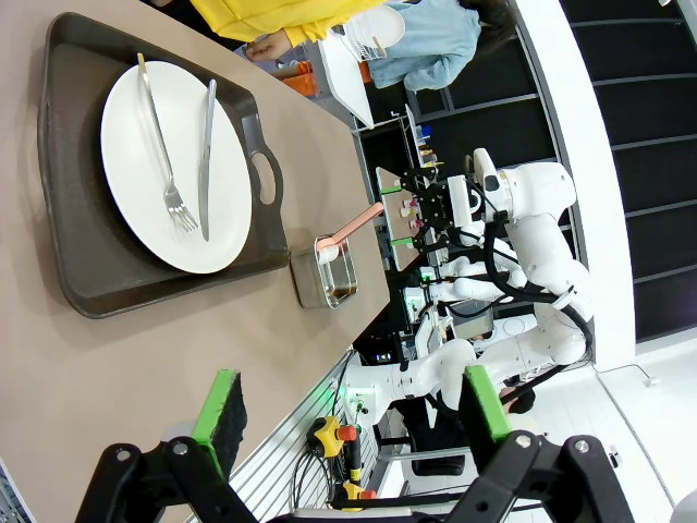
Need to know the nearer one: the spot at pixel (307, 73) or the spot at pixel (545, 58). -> spot at pixel (307, 73)
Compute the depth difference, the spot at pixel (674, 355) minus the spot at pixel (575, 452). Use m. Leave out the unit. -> 3.480
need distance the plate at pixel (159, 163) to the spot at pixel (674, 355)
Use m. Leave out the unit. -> 5.404
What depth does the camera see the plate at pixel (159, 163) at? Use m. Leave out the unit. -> 0.381
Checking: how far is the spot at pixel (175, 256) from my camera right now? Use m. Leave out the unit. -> 0.376
